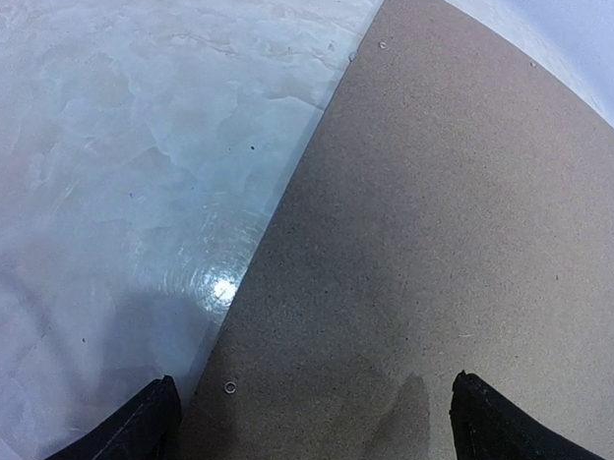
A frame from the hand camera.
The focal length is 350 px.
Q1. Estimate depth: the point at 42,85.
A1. 0.108 m

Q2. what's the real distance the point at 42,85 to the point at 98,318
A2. 0.100 m

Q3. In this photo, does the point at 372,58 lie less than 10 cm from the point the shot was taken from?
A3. No

